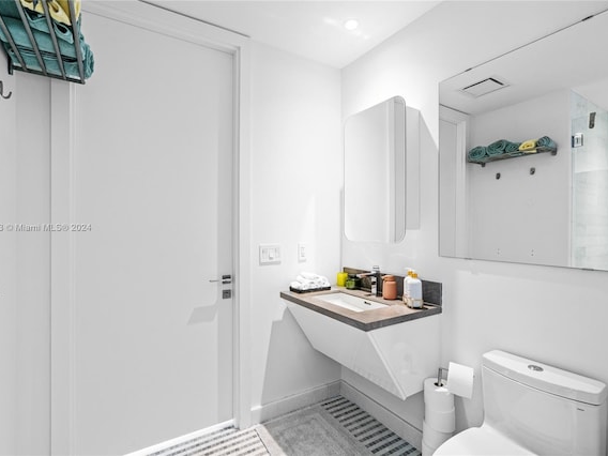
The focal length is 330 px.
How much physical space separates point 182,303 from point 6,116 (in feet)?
3.81

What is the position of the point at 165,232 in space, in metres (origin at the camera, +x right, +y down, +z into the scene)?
(-0.77, 0.03, 1.83)

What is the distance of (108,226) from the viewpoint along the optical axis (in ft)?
5.54

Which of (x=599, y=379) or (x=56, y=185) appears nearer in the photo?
(x=599, y=379)

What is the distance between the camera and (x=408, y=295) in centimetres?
176

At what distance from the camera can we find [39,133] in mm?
1525

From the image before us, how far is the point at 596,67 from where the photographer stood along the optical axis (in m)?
1.24

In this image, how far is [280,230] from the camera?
2.19 m

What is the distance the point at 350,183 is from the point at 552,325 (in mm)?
1283

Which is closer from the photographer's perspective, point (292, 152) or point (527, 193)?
point (527, 193)

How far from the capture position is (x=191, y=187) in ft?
6.26

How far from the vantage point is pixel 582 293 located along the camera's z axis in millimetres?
1266

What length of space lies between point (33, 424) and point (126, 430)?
42 centimetres

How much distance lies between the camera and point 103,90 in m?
1.66

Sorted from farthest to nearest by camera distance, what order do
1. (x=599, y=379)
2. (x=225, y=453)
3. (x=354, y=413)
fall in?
(x=354, y=413), (x=225, y=453), (x=599, y=379)

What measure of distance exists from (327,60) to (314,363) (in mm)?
2123

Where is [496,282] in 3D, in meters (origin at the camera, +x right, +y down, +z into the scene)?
(0.87, 0.25, 1.54)

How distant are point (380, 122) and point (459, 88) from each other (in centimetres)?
44

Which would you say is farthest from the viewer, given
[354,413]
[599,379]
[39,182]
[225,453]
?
[354,413]

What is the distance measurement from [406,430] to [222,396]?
1103mm

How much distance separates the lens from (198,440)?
1.91m

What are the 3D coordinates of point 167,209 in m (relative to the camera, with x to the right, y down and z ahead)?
(-0.76, -0.10, 1.84)

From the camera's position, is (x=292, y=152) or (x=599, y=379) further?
(x=292, y=152)
